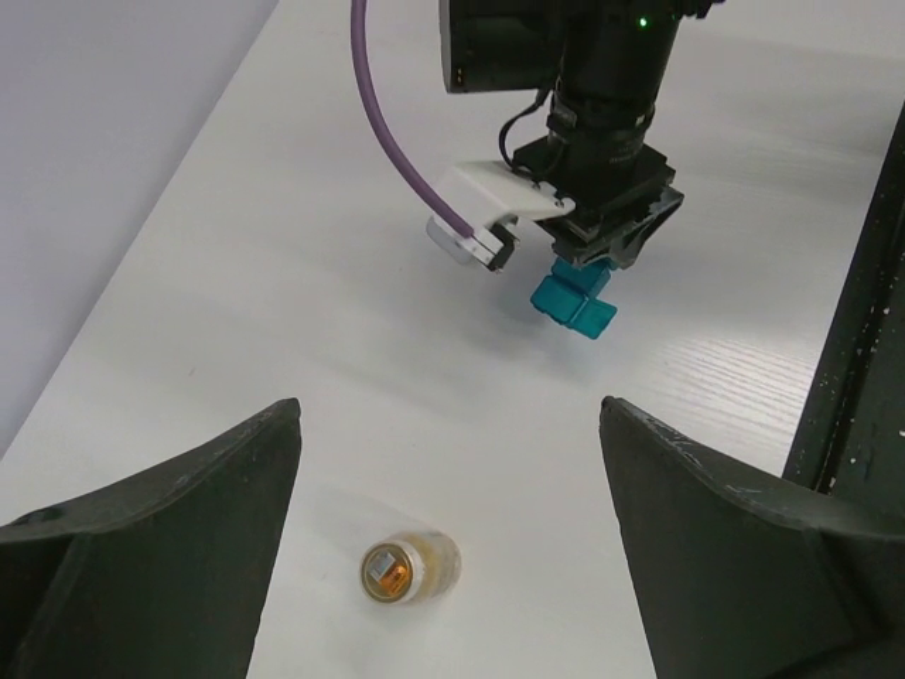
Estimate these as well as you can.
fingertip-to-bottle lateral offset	left by 26mm
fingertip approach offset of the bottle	33mm
